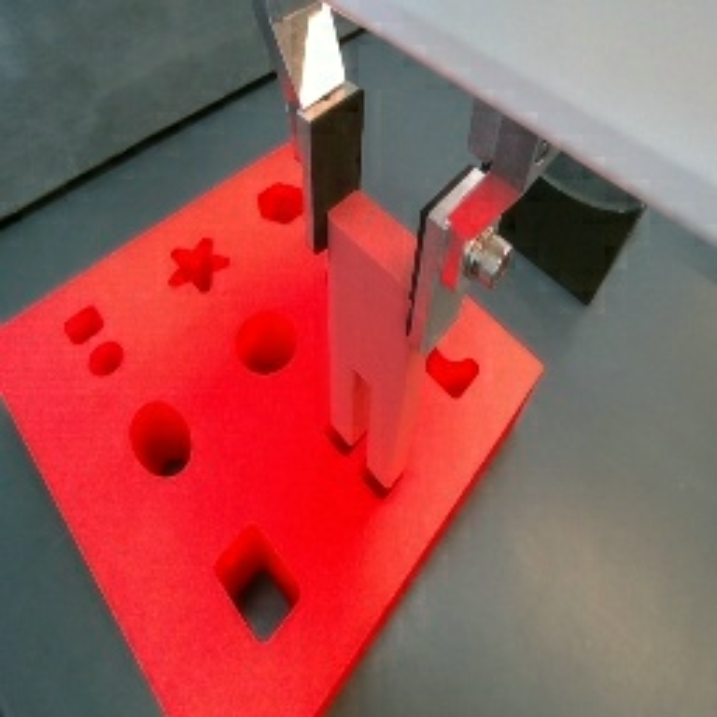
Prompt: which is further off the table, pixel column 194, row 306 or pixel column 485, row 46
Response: pixel column 485, row 46

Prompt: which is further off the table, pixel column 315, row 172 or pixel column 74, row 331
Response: pixel column 315, row 172

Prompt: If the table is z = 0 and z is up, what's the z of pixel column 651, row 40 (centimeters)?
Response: 22.4

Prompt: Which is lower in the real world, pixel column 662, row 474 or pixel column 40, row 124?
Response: pixel column 662, row 474

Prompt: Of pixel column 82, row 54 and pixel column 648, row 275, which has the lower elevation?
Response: pixel column 648, row 275

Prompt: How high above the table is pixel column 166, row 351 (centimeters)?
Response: 5.0

